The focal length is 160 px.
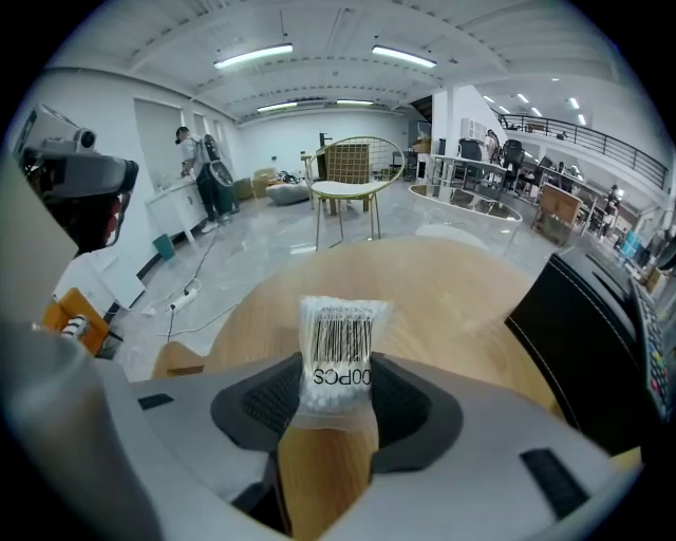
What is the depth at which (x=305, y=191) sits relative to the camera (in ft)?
8.11

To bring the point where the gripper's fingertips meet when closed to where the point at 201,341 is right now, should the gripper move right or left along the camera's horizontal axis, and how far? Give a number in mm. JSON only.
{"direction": "left", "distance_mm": 685}

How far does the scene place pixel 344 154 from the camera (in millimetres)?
1404

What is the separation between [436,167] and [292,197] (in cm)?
366.7

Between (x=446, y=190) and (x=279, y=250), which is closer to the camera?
(x=446, y=190)

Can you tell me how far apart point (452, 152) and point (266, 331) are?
4.97 meters

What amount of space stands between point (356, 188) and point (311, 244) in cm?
63.1

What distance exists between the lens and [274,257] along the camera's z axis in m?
1.18

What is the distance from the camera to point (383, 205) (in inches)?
82.09

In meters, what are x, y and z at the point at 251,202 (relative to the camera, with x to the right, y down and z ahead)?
(-1.999, -1.632, 3.203)

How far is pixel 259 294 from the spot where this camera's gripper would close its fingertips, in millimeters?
142

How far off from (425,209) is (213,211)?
290.4 cm

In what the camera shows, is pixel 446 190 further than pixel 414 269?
Yes

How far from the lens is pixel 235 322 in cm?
16.7

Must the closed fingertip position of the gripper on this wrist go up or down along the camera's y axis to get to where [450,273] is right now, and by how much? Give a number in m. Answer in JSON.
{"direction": "up", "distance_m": 0.054}

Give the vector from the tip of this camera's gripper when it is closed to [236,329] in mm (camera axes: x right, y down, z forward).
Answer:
(-112, 11, 54)

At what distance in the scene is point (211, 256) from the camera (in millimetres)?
1315

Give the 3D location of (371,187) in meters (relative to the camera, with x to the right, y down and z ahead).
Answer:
(0.167, -0.448, 0.762)

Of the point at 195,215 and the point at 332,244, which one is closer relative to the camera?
the point at 332,244

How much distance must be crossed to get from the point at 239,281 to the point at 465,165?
4366 mm

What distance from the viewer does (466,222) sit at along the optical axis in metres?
0.51

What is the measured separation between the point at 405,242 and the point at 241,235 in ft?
6.24

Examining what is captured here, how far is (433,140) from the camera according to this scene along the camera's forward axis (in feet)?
11.01

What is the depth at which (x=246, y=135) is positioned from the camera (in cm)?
346.9

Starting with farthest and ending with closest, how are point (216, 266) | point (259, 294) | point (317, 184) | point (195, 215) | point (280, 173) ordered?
1. point (280, 173)
2. point (195, 215)
3. point (216, 266)
4. point (317, 184)
5. point (259, 294)

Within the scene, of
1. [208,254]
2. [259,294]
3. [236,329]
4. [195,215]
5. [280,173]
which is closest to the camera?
[236,329]

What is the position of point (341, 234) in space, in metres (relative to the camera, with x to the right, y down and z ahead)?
(0.022, -0.351, 1.387)
